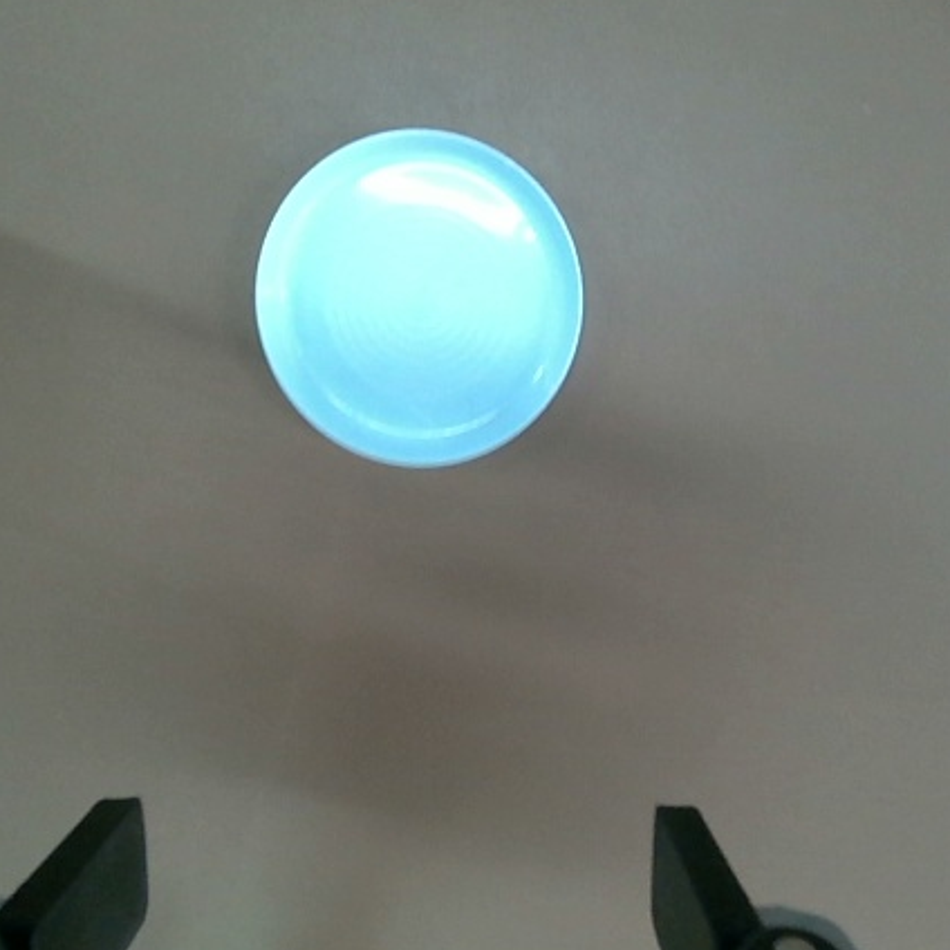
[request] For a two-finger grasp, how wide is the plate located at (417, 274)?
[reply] Around 185 mm
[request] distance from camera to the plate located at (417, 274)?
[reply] Around 497 mm
